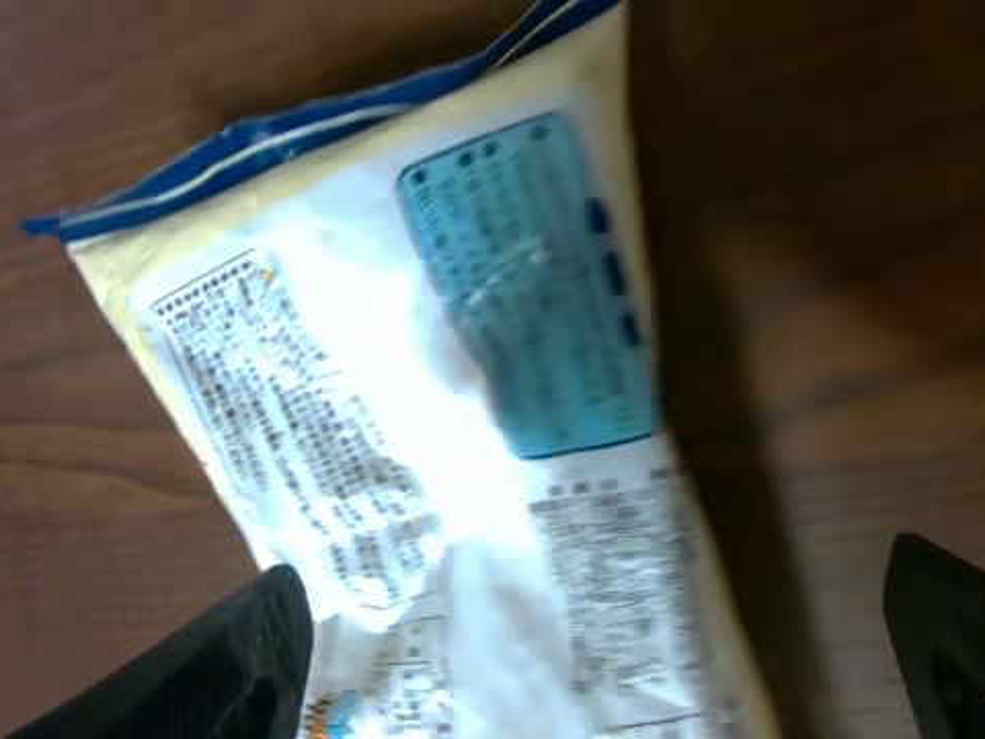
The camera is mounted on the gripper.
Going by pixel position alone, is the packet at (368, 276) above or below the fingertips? above
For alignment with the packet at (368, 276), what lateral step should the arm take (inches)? left: 1.6 inches
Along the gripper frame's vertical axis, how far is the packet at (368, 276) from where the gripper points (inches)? up: 1.3 inches
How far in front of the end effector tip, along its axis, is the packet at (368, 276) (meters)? about 0.051 meters
